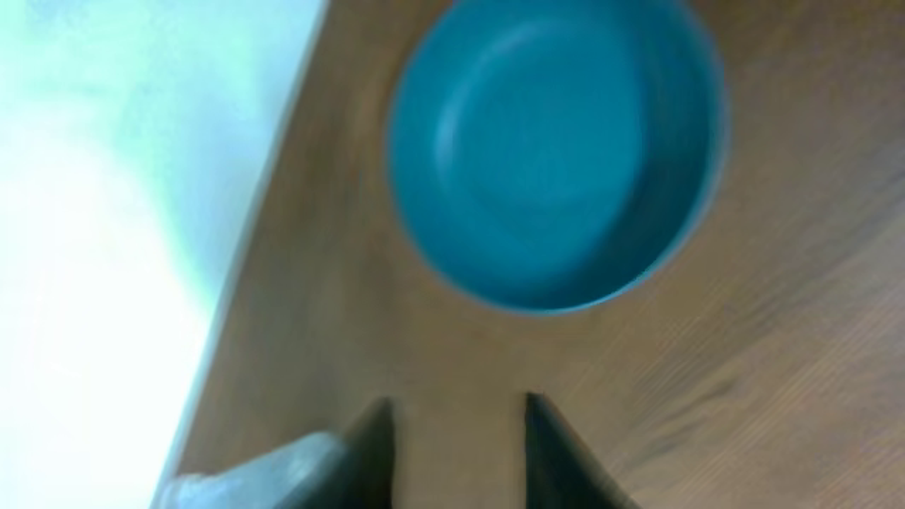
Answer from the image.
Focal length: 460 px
the blue bowl at (557, 136) gripper-relative location ... 7.2 cm to the right, 1.5 cm up and 24.1 cm forward
